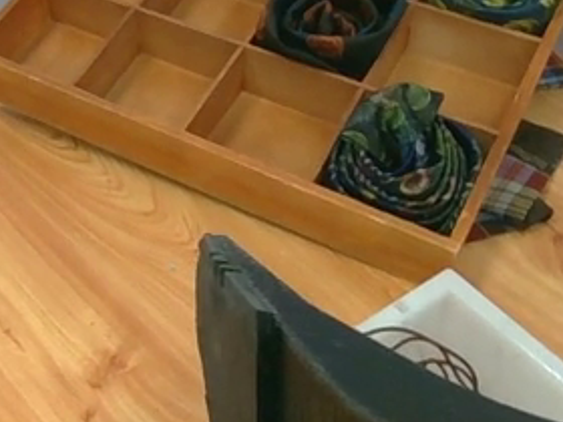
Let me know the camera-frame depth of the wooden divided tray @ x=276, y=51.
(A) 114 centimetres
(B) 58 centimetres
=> (B) 58 centimetres
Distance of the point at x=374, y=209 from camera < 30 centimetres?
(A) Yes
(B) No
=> (B) No
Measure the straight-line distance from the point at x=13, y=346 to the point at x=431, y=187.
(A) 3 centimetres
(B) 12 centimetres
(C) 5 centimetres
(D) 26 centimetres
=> (D) 26 centimetres
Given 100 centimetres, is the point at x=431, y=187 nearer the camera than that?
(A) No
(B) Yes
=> (B) Yes
